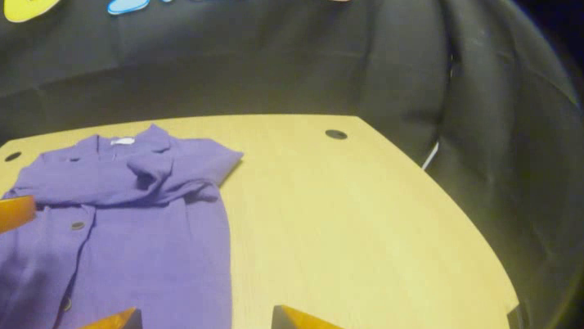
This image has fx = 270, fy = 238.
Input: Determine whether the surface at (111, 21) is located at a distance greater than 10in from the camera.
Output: Yes
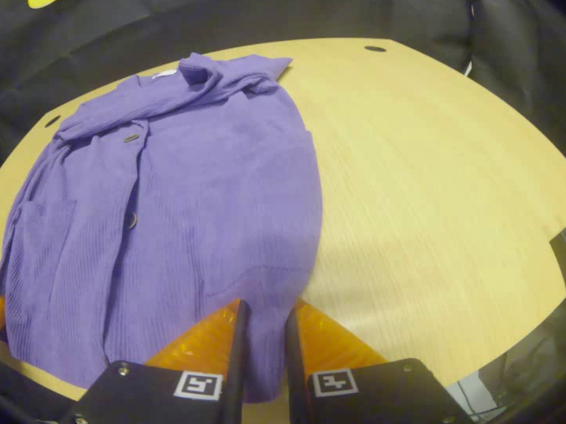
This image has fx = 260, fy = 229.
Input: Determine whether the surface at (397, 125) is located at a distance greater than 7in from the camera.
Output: Yes
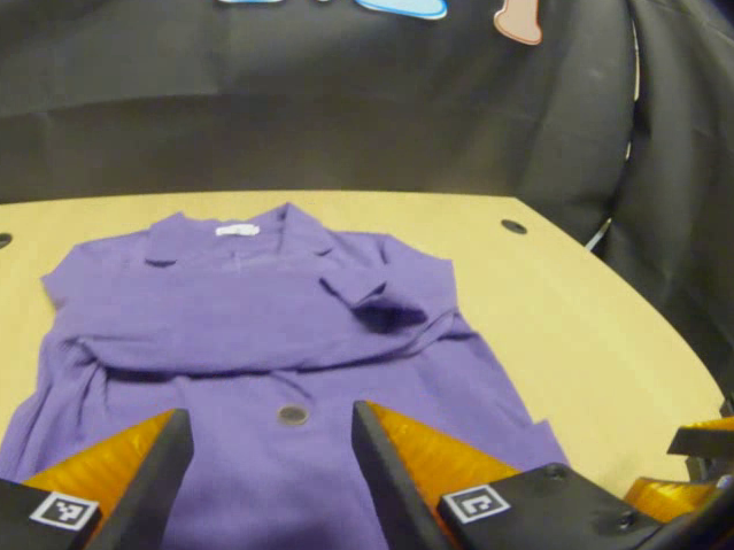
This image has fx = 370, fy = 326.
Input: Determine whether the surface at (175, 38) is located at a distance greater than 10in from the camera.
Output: Yes
